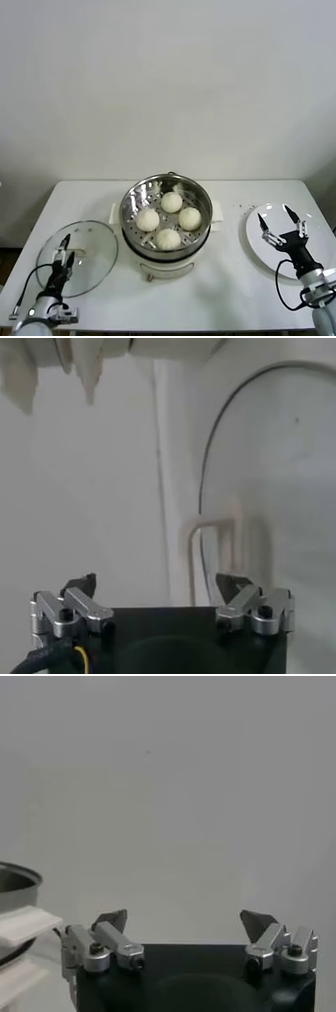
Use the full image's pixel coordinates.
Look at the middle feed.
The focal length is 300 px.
Tell me if the spot at pixel column 107, row 543 is nearer to the camera than 1000 mm. (yes/no)
yes
How far does the spot at pixel column 161, row 379 lie from the point of view of this shot? Tell me briefly.
Maybe 515 mm.
Who is nearer to the camera, the spot at pixel column 214, row 438 or the spot at pixel column 38, row 497? Tell me briefly.
The spot at pixel column 214, row 438, it seems.
The spot at pixel column 82, row 426 or the spot at pixel column 306, row 362, which one's closer? Tell me briefly.
the spot at pixel column 306, row 362
From this vantage point, how far off is the spot at pixel column 85, row 400? Tell me briefly.
558 mm from the camera.
